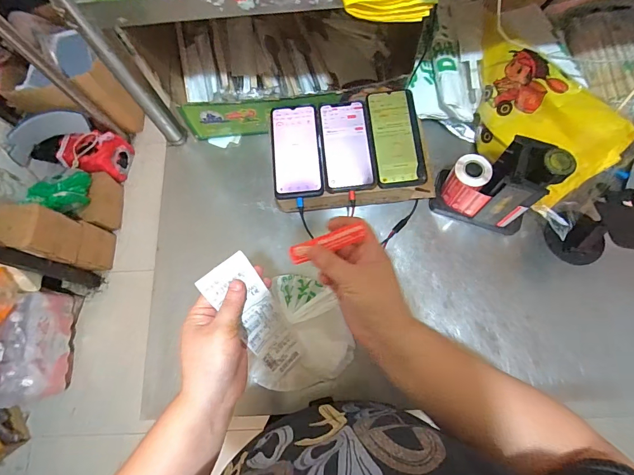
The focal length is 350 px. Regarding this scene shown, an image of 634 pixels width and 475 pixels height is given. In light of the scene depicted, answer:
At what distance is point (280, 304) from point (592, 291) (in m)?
0.503

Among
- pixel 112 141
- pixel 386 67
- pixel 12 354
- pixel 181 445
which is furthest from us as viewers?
pixel 112 141

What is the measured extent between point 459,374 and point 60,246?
1204 mm

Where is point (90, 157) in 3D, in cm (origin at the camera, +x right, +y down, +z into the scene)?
(-82.7, -29.1, 129.6)

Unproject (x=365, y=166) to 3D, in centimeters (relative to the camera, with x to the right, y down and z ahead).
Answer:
(7.3, -10.7, 53.5)

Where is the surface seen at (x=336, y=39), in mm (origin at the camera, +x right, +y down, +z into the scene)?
(38, -380, 680)

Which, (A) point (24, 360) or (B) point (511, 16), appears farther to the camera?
(A) point (24, 360)

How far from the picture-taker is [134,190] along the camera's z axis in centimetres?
139.8

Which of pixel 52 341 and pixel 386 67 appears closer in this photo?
pixel 386 67

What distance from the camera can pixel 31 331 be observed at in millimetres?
1089

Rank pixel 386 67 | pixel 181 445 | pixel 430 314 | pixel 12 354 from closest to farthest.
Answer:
pixel 181 445, pixel 430 314, pixel 386 67, pixel 12 354

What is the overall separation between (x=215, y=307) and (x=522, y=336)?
1.493ft

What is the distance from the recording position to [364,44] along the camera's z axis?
2.187ft

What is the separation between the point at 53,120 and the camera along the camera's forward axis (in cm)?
124.6

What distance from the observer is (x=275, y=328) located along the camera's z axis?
410 millimetres

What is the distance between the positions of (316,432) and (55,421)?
1308 mm

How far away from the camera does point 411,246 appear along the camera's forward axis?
0.587 metres

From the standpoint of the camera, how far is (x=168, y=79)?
572mm

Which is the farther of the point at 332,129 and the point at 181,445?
the point at 332,129

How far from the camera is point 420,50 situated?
2.019 feet

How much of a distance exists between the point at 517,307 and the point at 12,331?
131.9cm

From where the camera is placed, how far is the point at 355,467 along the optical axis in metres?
0.250

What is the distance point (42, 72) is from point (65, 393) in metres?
1.094
